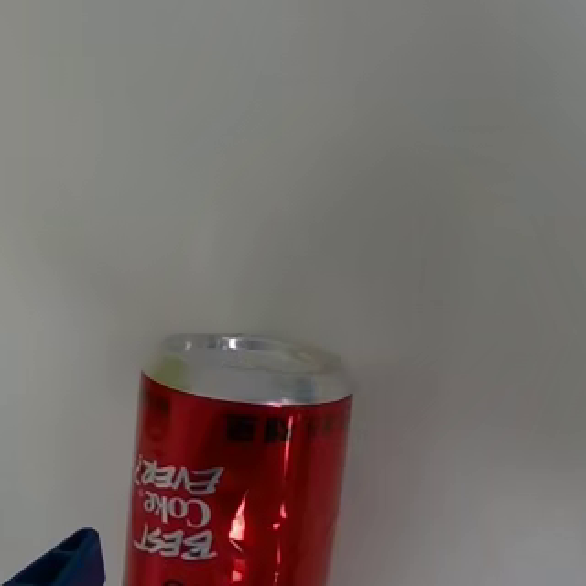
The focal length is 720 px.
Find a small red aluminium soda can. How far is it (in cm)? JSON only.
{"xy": [226, 570], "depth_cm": 16.2}
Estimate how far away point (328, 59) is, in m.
0.192
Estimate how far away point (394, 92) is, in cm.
19.0
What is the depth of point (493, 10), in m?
0.182
